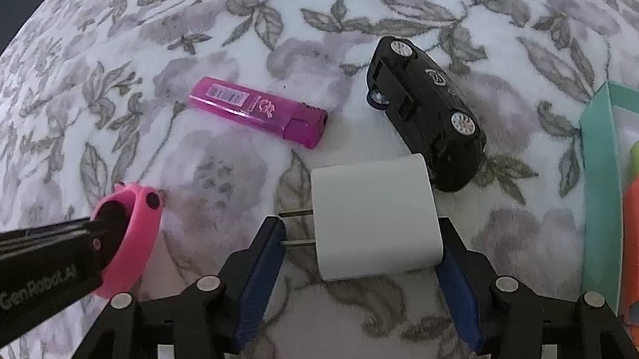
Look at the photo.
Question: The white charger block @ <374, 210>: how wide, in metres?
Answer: 0.040 metres

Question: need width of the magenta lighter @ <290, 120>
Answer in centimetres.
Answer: 1.7 centimetres

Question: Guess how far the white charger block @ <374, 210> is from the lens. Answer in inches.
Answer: 4.0 inches

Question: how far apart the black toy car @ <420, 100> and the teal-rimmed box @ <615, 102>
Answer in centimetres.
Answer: 11.2 centimetres

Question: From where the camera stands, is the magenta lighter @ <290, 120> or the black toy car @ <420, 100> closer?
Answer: the black toy car

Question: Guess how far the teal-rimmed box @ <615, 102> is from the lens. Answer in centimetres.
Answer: 12.1 centimetres

